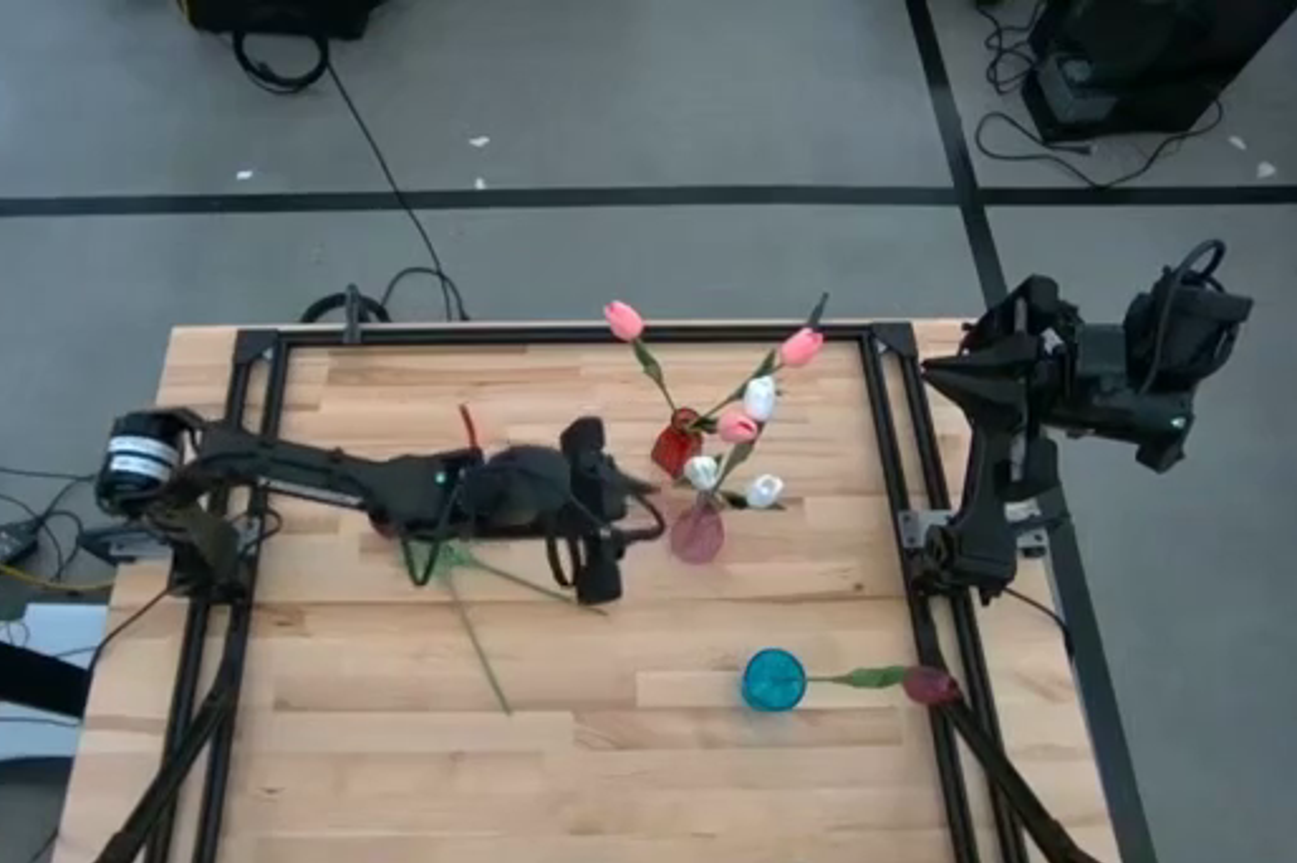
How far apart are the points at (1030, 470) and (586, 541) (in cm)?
39.3
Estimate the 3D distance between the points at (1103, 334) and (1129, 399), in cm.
5.1
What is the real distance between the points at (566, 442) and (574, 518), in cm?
11.1
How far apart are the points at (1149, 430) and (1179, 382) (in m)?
0.048
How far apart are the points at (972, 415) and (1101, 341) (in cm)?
11.1
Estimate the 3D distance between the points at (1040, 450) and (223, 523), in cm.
81.7
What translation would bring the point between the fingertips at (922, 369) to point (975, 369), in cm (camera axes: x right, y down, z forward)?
4.5, 0.0, 0.2
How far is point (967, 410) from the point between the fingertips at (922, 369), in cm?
5.2
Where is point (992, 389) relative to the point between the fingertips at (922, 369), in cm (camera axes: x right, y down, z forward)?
4.8, 1.8, -2.1
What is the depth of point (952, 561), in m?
0.908
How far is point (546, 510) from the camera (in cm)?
77.0
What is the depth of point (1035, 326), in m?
0.672
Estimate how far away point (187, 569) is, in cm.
88.7
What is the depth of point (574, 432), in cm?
82.5
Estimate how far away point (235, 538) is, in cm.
94.0
